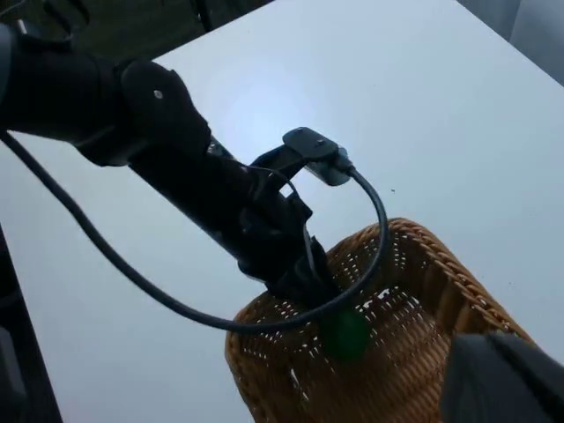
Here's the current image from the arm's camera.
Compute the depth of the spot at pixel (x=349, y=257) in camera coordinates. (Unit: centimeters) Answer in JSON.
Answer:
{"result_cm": 49.5}
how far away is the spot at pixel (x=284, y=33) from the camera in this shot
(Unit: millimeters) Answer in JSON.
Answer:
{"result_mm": 802}
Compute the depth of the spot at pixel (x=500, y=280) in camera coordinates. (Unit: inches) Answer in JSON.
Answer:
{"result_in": 22.1}
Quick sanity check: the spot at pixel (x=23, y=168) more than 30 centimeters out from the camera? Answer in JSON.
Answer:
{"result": true}
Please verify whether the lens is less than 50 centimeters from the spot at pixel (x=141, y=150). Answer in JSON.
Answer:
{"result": true}
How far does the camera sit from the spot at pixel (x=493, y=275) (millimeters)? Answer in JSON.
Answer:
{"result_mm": 565}
